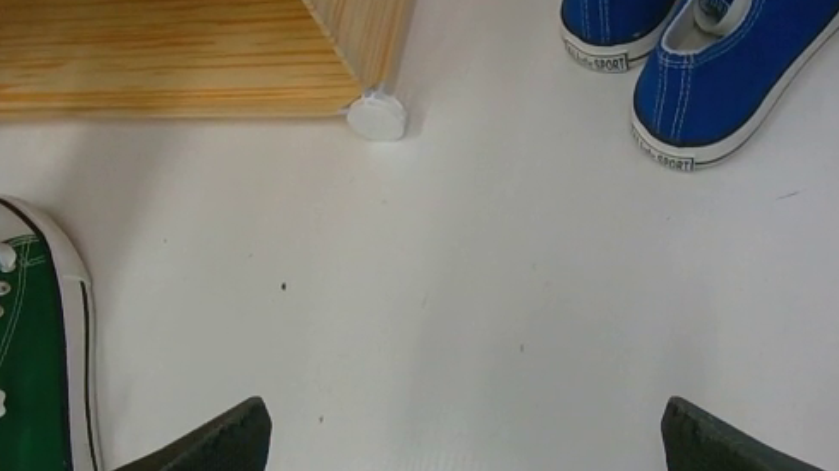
If this image were rotated 180 degrees, on which side of the green sneaker at 12,423 would the white round corner connector at 377,115 be, right or left? left
Discarding the one that sits lower in the picture, which of the green sneaker at 12,423 or the white round corner connector at 377,115 is kept? the white round corner connector
To bring the white round corner connector at 377,115 into the middle of the view after focusing on the green sneaker at 12,423, should I tell the operator to pan left or right? right
